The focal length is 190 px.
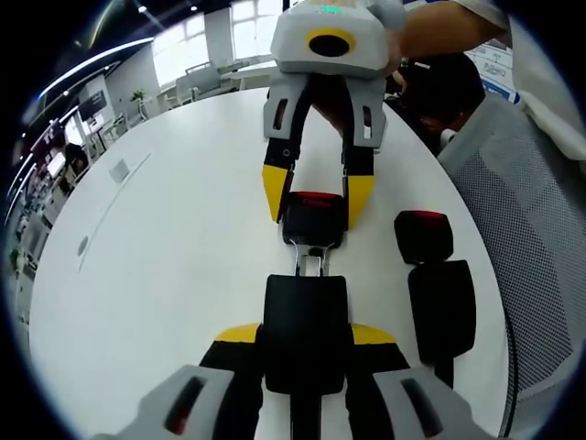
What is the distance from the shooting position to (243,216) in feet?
0.610

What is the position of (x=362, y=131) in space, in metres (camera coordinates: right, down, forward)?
(0.045, -0.079, 0.132)

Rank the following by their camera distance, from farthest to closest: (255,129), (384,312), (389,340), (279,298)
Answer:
(255,129)
(384,312)
(279,298)
(389,340)

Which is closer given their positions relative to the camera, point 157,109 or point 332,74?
point 332,74

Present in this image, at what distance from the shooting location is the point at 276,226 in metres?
0.178

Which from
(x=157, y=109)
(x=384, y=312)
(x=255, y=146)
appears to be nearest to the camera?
(x=384, y=312)

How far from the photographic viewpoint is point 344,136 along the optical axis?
0.146 meters

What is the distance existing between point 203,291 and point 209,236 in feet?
0.186

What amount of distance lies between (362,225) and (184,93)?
139.99 inches

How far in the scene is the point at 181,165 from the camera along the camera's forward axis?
25.4cm

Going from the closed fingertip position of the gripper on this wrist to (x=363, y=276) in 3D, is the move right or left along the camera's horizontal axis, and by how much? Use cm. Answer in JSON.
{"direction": "right", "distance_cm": 4.4}

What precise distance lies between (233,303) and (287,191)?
10.2 centimetres

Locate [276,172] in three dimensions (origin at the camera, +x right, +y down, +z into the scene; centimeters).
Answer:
(-2.2, -4.9, 15.0)

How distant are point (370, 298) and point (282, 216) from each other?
103 mm

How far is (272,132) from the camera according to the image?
0.468ft

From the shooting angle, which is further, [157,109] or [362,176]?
[157,109]

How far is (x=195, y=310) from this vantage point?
12.9 cm

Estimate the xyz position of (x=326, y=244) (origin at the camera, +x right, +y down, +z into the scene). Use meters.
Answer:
(0.018, 0.009, 0.153)

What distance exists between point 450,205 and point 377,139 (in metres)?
0.151

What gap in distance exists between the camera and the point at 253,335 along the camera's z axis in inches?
3.51

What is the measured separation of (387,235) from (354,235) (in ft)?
0.107

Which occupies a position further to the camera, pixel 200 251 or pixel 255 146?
pixel 255 146

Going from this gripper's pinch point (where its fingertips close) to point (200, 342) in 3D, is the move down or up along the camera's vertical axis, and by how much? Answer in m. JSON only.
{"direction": "down", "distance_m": 0.023}

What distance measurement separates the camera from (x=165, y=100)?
253.2 centimetres

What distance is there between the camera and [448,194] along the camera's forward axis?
20.9cm

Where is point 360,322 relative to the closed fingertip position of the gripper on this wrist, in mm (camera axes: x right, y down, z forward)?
(37, 6, 11)

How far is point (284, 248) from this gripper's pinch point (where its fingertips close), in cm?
6.9
